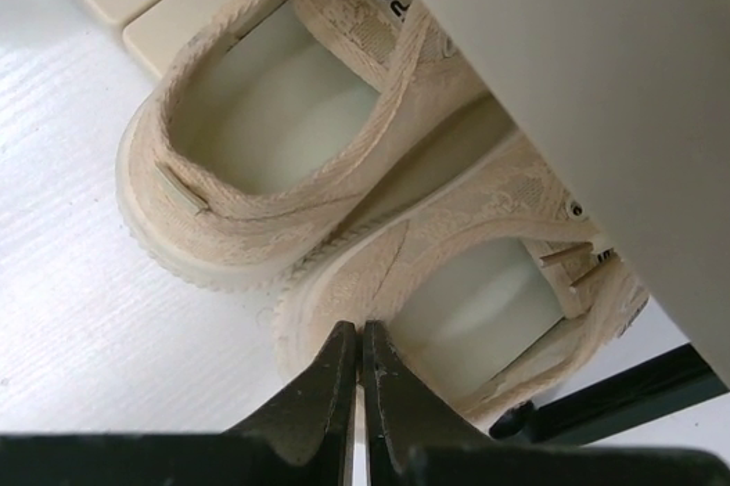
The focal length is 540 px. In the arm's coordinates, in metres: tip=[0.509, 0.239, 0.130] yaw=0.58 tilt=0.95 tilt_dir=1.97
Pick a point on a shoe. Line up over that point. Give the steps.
Shoe: at (323, 72)
Where the gripper would land: (306, 315)
Offset right in the picture ≈ -0.005 m, after correcting for the viewing angle (in raw pixels, the point is right of the landing spot)
Offset up in the picture ≈ 0.088 m
Picture right, in the arm's axes = (cos(yaw), sin(yaw)) = (cos(0.58), sin(0.58)) = (0.836, 0.548)
Picture up, in the arm's axes = (-sin(yaw), cos(yaw)) = (-0.548, 0.836)
Move = offset right × picture right + offset up × picture up = -0.005 × (0.836, 0.548) + 0.088 × (-0.548, 0.836) = (-0.052, 0.071) m
New position = tip + move = (0.509, 0.239) + (-0.052, 0.071) = (0.457, 0.310) m
Distance to move = √((-0.052)² + 0.071²) = 0.088 m
Lined up before moving (within 0.02 m)? 0.088 ≥ 0.02, so no
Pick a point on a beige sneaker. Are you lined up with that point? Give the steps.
Beige sneaker: at (495, 276)
Where the gripper would land: (306, 315)
Offset right in the picture ≈ 0.058 m
Offset up in the picture ≈ 0.018 m
Picture right, in the arm's axes = (cos(yaw), sin(yaw)) = (cos(0.58), sin(0.58)) = (0.836, 0.548)
Picture up, in the arm's axes = (-sin(yaw), cos(yaw)) = (-0.548, 0.836)
Move = offset right × picture right + offset up × picture up = 0.058 × (0.836, 0.548) + 0.018 × (-0.548, 0.836) = (0.039, 0.047) m
New position = tip + move = (0.509, 0.239) + (0.039, 0.047) = (0.548, 0.286) m
Distance to move = √(0.039² + 0.047²) = 0.061 m
Lined up (within 0.02 m)? 0.061 ≥ 0.02, so no
